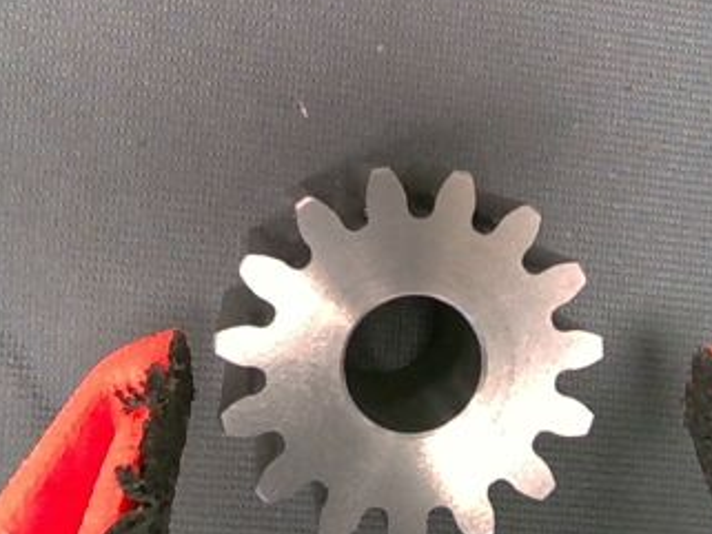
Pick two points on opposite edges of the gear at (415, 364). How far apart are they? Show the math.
True size ≈ 3.6 cm
Edges: (217, 353), (558, 372)
Size in the image = √((558 − 217)² + (372 − 353)²) = 342 px
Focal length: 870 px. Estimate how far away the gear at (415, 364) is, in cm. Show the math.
Distance from the camera = focal length × true size / size in the image = 870 × 3.6 / 342 = 9.2 cm
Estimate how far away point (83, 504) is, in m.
0.07
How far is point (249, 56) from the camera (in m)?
0.11
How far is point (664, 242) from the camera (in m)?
0.12
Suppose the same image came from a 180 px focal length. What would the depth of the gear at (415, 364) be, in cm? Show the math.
Distance from the camera = focal length × true size / size in the image = 180 × 3.6 / 342 = 1.9 cm
